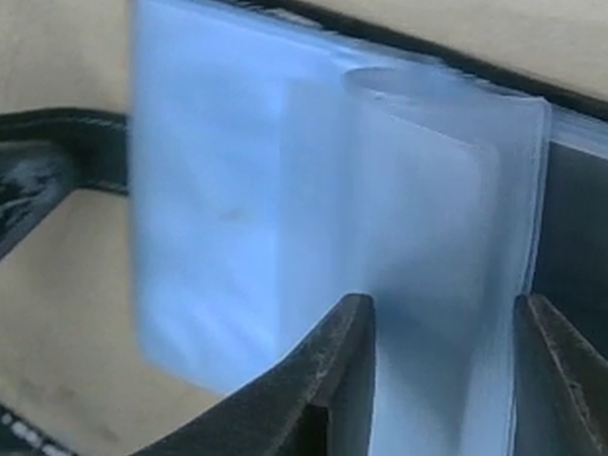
The camera sees pixel 425,165 at a depth of 0.141 meters.
The scene depth at pixel 589,206 is 0.142 meters.
Of the two, pixel 135,433 and pixel 603,153, the one nearest the camera is pixel 603,153.
The segment joining pixel 603,153 and pixel 282,333 has a length of 0.089 meters.
The distance from the camera to pixel 253,79 is 0.177 meters.
